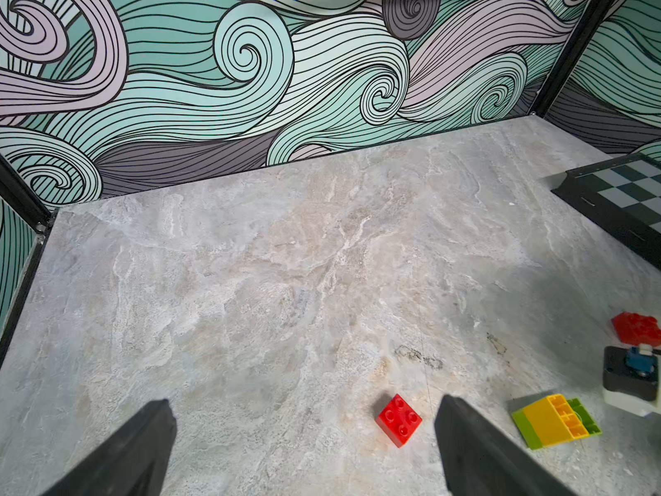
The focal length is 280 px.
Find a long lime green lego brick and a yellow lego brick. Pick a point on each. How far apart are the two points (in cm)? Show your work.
Long lime green lego brick: pixel (526, 429), depth ≈ 28.3 cm
Yellow lego brick: pixel (557, 424), depth ≈ 25.8 cm
Difference across the image ≈ 2.1 cm
Depth difference = 28.3 - 25.8 = 2.5 cm
Distance = sqrt(difference across the image^2 + depth difference^2) = sqrt(2.1^2 + 2.5^2) = 3.3 cm
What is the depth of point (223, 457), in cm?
27.9
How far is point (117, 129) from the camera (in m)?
0.495
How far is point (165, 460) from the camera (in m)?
0.090
